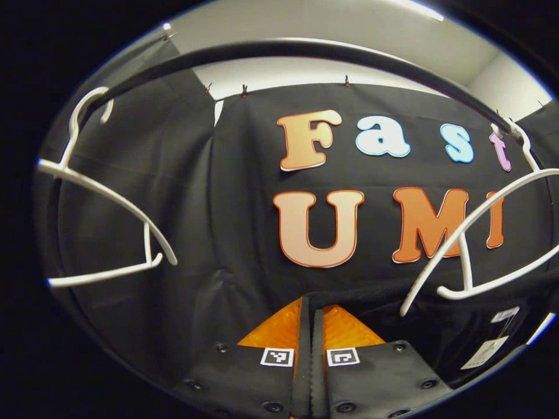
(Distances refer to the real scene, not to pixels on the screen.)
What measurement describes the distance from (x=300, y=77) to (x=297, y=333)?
134.4cm

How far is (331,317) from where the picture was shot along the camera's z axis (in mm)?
103

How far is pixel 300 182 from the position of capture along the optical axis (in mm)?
678

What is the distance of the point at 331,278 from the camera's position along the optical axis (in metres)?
0.598

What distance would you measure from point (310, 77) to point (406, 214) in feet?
3.551

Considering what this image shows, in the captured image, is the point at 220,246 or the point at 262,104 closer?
the point at 220,246

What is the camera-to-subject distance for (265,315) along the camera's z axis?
0.666 meters

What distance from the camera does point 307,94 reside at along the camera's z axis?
804mm

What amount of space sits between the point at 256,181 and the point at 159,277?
54.6 cm

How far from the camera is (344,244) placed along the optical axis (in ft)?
1.920

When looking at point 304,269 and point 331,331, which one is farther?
point 304,269

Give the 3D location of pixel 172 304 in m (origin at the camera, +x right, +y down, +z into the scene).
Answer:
(-0.362, 0.334, 0.454)

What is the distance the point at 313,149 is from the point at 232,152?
0.362 meters

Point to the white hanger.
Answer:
(498,233)

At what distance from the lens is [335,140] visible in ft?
2.237

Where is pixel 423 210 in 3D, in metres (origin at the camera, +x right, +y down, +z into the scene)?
(0.500, 0.002, 0.513)

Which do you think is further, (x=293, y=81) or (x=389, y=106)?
(x=293, y=81)

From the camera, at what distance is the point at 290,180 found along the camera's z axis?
0.691 metres
